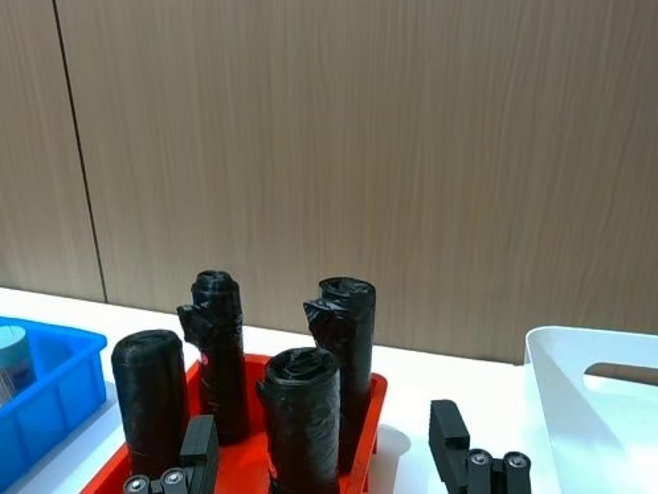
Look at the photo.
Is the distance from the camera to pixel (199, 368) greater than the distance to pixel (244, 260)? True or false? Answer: false
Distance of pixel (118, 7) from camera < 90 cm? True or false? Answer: true
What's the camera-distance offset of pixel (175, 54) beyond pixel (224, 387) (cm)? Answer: 14.8
